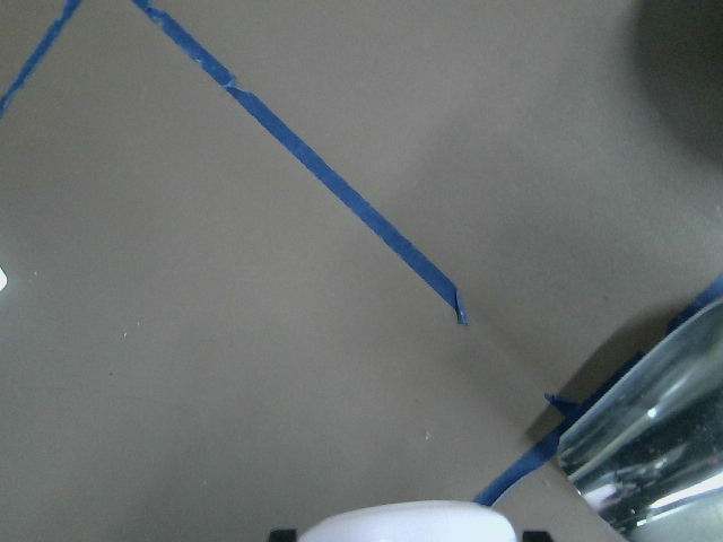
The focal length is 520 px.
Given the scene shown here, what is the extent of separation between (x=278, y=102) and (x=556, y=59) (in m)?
0.154

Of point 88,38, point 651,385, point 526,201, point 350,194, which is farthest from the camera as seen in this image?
point 88,38

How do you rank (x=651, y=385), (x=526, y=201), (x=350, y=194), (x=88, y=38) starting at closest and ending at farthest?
(x=651, y=385) < (x=526, y=201) < (x=350, y=194) < (x=88, y=38)

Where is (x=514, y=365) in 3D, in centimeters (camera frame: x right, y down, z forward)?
(8.0, 5.1, 27.7)

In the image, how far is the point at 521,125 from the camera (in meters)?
0.274

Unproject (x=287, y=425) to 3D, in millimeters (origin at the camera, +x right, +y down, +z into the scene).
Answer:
(-45, 92, 310)

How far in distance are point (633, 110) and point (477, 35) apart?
88mm

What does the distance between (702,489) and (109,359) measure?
13.38 inches

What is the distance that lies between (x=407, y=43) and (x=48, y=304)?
0.286 metres

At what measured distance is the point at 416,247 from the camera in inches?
11.36

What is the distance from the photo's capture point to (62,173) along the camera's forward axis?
0.346 metres

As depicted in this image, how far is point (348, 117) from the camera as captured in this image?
29.7cm

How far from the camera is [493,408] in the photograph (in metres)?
0.280

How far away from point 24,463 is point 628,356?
39.1 cm

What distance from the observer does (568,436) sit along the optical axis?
257 mm

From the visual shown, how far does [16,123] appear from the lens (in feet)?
1.164

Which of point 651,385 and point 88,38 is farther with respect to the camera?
point 88,38

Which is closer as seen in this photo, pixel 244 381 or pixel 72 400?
pixel 244 381

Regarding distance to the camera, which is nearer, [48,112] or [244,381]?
[244,381]

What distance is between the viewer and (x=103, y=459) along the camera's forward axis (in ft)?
1.125

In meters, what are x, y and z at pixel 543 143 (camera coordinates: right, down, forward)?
(0.094, -0.065, 0.271)

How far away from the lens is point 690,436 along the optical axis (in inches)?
9.41

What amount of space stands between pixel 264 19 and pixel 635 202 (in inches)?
9.05
